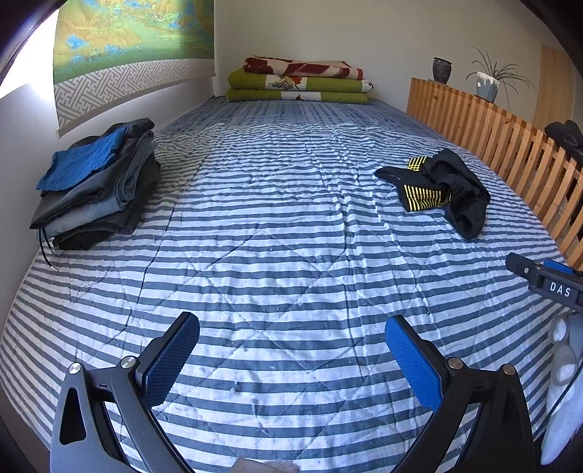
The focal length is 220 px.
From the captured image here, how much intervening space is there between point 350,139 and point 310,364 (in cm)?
58.6

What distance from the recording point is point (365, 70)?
1321 mm

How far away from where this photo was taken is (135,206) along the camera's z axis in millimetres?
311

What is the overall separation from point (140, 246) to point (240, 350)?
22.7 centimetres

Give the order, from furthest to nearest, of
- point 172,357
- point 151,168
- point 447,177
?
point 151,168 → point 447,177 → point 172,357

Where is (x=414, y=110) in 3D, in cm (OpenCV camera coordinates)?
(77.4, -87.7, 107.6)

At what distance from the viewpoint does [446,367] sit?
0.060 m

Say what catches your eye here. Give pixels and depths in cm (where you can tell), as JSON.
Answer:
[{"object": "wooden slatted rail", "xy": [510, 146]}, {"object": "loose black cord", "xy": [41, 245]}, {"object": "black pants", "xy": [443, 189], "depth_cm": 31.7}, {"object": "yellow-striped waistband", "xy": [425, 198], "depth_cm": 33.4}, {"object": "striped quilt", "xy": [277, 262], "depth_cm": 26.7}]

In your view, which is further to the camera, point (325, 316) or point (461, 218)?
point (461, 218)

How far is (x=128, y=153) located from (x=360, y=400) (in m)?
0.478

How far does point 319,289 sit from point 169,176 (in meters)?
0.416

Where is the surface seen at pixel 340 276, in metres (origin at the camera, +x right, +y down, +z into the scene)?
(0.055, 0.033, 0.253)

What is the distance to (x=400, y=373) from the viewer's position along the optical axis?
0.169m

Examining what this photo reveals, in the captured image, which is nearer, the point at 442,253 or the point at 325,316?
the point at 325,316

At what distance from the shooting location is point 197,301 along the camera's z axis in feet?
0.744

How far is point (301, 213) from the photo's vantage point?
328mm

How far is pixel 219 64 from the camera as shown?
1.270 metres

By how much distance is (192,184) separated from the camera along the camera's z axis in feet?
1.319
